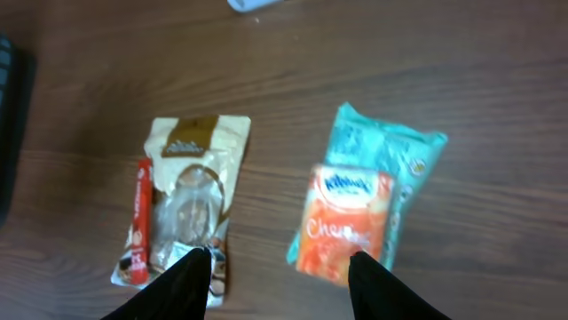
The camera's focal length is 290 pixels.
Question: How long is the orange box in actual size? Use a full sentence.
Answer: Physically, the orange box is about 0.08 m in length.

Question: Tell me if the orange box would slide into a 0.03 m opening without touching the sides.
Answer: No

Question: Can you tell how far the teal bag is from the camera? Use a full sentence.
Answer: The teal bag appears at a camera distance of 0.20 m.

